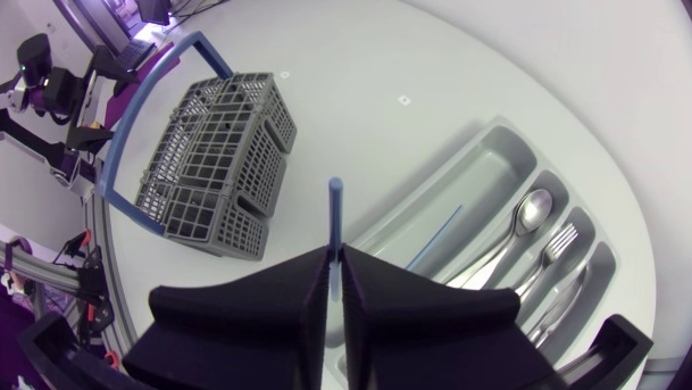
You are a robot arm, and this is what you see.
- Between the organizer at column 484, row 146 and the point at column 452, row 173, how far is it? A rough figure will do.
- About 69 mm apart.
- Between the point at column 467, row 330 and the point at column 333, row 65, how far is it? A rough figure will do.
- About 482 mm apart.
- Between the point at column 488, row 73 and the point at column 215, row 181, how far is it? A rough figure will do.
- About 471 mm apart.
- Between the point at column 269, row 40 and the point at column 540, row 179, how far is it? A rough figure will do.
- About 604 mm apart.
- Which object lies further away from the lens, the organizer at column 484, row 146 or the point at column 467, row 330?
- Probably the organizer at column 484, row 146.
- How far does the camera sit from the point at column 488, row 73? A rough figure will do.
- It's 386 mm away.
